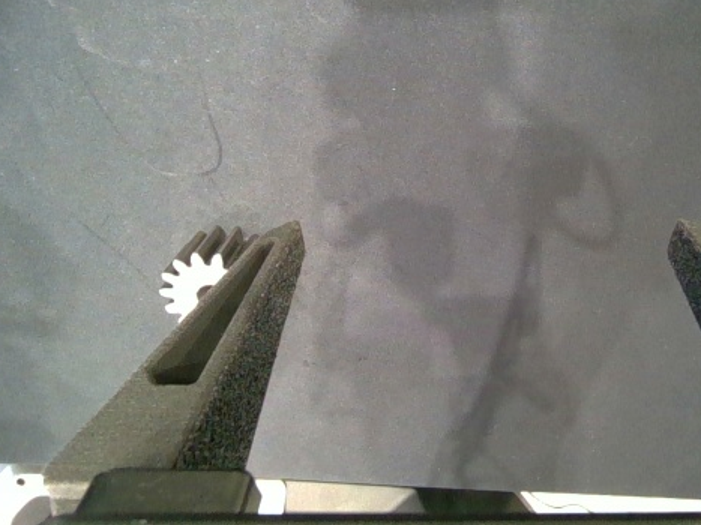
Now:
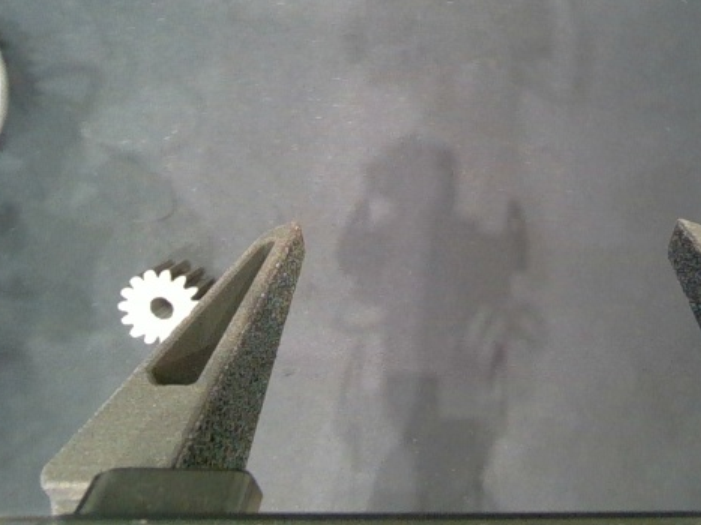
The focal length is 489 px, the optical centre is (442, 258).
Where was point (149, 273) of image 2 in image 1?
[193, 258]
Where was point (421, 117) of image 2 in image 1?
[580, 55]
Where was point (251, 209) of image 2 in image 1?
[326, 168]
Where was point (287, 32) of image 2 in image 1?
out of view
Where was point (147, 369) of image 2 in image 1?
on the gripper
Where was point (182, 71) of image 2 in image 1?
out of view
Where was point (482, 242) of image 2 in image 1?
[624, 229]
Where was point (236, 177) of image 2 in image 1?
[307, 124]
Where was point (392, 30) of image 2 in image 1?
out of view
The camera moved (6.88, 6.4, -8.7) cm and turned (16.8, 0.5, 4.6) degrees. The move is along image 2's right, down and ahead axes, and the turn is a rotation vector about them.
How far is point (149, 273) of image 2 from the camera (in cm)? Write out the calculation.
Match in image 1: (193, 258)
Lens distortion: small
With the camera's turn undone = (193, 258) rotated by (-16.8, -0.5, -4.6) degrees = (182, 428)
Shift in y = 428 − 273 = 155 px
Pixels from centre = 428 − 258 = 170 px
Depth = (focal length × move down − pixels from centre × move ahead) / shift = (489 × 6.4 − 170 × (-8.7)) / 155 = (3129.6 − (-1479)) / 155 = 4608.6 / 155 = 29.7 cm
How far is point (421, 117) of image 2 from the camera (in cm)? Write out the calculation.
Match in image 1: (580, 55)
Lens distortion: small
With the camera's turn undone = (580, 55) rotated by (-16.8, -0.5, -4.6) degrees = (555, 200)
Shift in x = 555 − 421 = 134 px
Pixels from centre = 555 − 442 = 113 px
Depth = (focal length × move right − pixels from centre × move ahead) / shift = (489 × 6.88 − 113 × (-8.7)) / 134 = (3364.32 − (-983.1)) / 134 = 4347.42 / 134 = 32.4 cm
